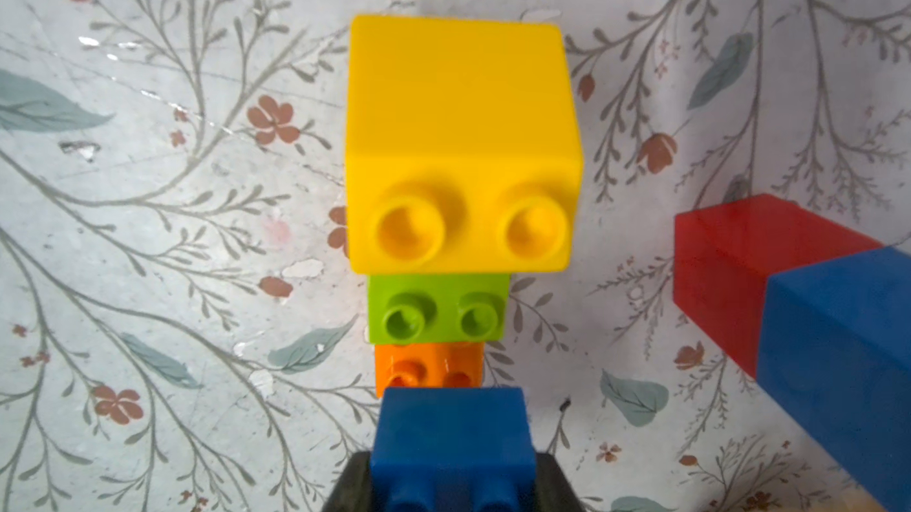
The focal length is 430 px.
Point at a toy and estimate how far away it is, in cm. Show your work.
Pixel: (421, 363)
Endpoints: (376, 370), (482, 367)
Span in pixels = sqrt((482 - 376)^2 + (370 - 367)^2) = 106 px
True span ≈ 2.7 cm
Distance = focal length * true span / span in pixels = 430 * 2.7 / 106 = 11.0 cm
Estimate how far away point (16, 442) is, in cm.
14.3
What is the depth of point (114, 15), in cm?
10.3
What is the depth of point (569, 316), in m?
0.15
